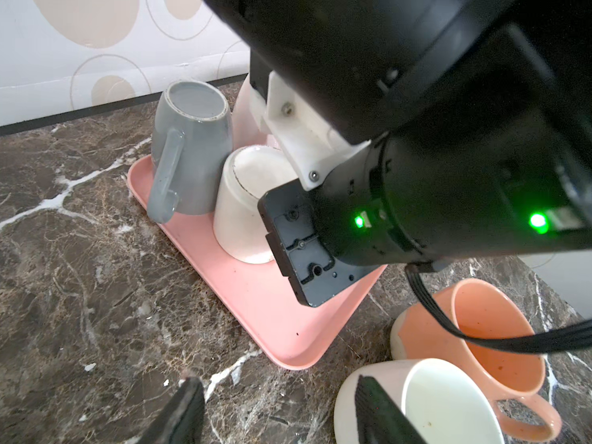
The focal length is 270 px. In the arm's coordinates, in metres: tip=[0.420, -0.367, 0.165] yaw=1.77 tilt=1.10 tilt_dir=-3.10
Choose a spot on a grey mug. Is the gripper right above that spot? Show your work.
Grey mug: at (190, 157)
Where the gripper would land: (221, 421)
Offset right in the picture ≈ -0.059 m
Offset up in the picture ≈ 0.177 m
Picture right, in the arm's axes = (cos(yaw), sin(yaw)) = (cos(1.77), sin(1.77)) = (-0.198, 0.980)
Picture up, in the arm's axes = (-sin(yaw), cos(yaw)) = (-0.980, -0.198)
Move = offset right * picture right + offset up * picture up = -0.059 * (-0.198, 0.980) + 0.177 * (-0.980, -0.198) = (-0.162, -0.093) m
New position = tip + move = (0.420, -0.367) + (-0.162, -0.093) = (0.258, -0.460) m
Distance to move = sqrt((-0.162)^2 + (-0.093)^2) = 0.187 m
Lined up (within 0.02 m)? 0.187 >= 0.02, so no
